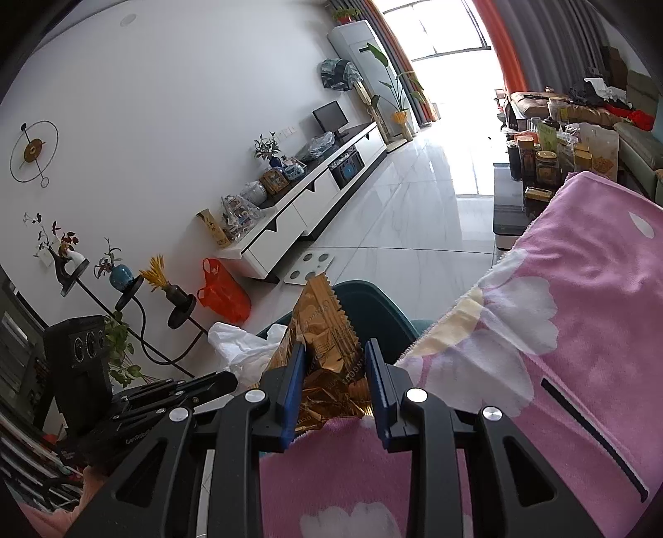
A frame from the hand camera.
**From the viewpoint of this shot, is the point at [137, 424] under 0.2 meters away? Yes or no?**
Yes.

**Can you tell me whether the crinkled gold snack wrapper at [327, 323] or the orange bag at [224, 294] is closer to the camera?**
crinkled gold snack wrapper

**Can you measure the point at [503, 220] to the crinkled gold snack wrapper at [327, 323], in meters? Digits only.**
0.713

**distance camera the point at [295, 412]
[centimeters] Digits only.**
8.2

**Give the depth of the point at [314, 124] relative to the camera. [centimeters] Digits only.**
214.5

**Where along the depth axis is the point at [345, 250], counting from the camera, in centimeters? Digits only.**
157.8

